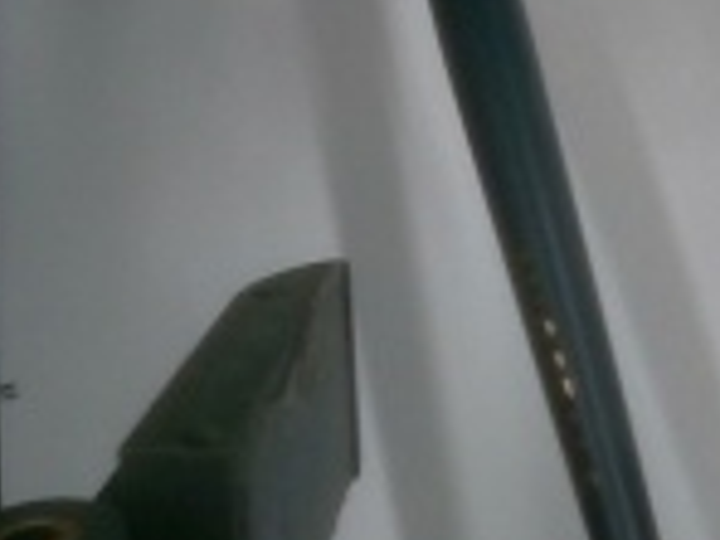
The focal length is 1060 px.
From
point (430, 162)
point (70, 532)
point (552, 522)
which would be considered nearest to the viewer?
point (70, 532)

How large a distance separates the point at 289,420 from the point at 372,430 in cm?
9.3

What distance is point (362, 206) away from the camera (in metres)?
0.20

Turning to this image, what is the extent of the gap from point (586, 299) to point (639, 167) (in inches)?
2.74

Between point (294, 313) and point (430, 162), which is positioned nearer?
point (294, 313)

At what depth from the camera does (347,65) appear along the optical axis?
21.1cm

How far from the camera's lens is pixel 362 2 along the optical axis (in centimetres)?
21.8

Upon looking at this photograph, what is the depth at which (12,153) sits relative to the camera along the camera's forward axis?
0.21 meters

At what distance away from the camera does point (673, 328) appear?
17.9 centimetres

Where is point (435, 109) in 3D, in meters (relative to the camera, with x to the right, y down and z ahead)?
(0.015, -0.031, 0.204)

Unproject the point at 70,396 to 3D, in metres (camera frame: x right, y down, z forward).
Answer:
(-0.046, 0.021, 0.184)

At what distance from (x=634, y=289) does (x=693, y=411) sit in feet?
0.08

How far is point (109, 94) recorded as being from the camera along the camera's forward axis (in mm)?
211

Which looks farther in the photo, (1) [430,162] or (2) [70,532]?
(1) [430,162]

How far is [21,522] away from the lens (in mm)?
72

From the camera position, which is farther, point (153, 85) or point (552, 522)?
point (153, 85)

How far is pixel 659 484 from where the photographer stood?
6.57 inches

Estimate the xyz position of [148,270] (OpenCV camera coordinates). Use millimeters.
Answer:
(-36, 0, 193)

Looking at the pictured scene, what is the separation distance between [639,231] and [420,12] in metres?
0.07

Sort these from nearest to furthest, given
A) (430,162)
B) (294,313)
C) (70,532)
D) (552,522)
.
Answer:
(70,532) → (294,313) → (552,522) → (430,162)

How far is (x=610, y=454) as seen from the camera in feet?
0.41

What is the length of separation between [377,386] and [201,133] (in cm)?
6.1

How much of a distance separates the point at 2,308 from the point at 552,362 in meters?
0.10
